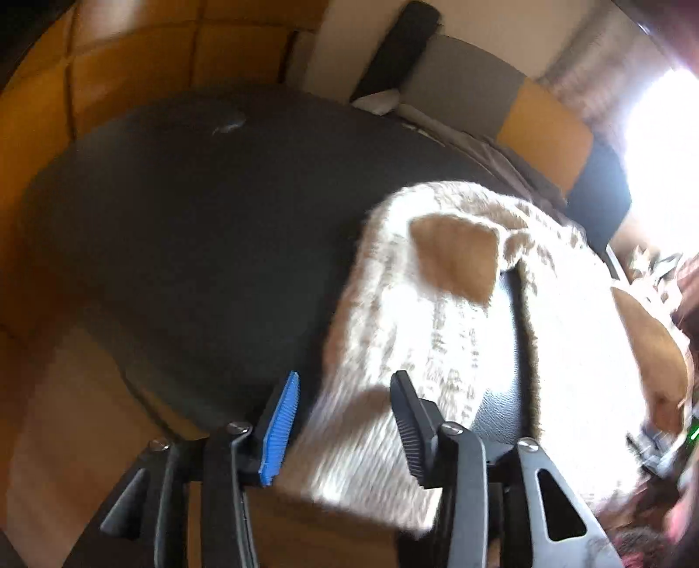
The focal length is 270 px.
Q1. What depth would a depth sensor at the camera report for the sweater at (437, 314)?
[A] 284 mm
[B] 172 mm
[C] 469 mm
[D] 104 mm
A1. B

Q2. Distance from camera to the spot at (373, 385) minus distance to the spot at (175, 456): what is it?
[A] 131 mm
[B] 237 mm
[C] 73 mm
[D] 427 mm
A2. C

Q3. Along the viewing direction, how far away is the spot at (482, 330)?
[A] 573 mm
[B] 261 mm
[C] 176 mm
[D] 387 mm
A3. C

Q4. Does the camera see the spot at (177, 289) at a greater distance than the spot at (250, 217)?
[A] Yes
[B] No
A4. B

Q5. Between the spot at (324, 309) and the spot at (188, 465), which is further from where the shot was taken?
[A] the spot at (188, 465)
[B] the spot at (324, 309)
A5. B

